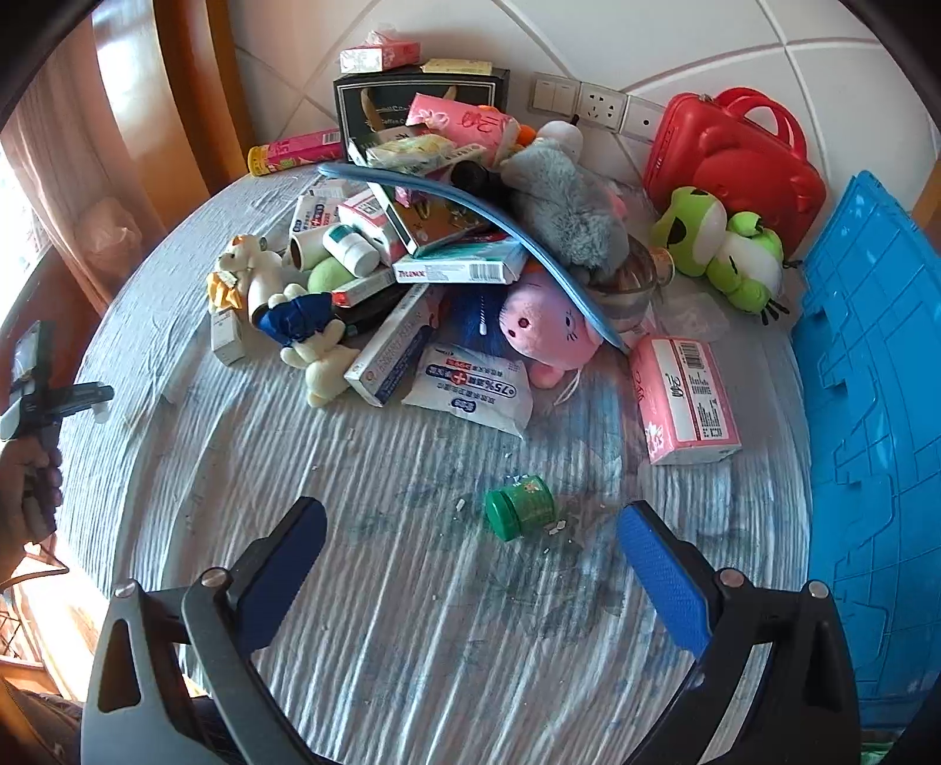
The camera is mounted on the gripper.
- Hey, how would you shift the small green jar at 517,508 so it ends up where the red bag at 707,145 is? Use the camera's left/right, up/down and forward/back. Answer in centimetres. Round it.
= 30 right / 44 up / 9 forward
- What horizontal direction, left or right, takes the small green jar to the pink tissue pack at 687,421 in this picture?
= right
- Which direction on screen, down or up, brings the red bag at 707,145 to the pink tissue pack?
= down
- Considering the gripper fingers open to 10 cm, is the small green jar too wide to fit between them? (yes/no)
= no
